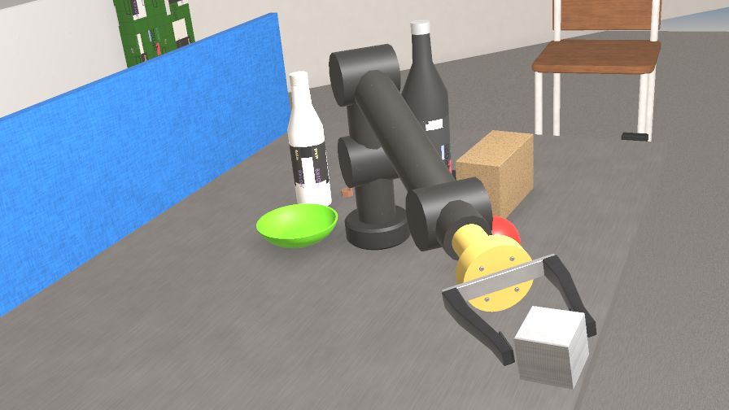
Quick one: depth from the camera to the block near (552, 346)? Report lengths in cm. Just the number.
68.2
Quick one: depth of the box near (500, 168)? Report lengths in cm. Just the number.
120.2
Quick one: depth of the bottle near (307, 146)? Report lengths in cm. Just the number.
130.5
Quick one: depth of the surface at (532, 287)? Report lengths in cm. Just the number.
105.4
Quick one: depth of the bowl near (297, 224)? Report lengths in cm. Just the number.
128.5
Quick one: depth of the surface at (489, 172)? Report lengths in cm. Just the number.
120.7
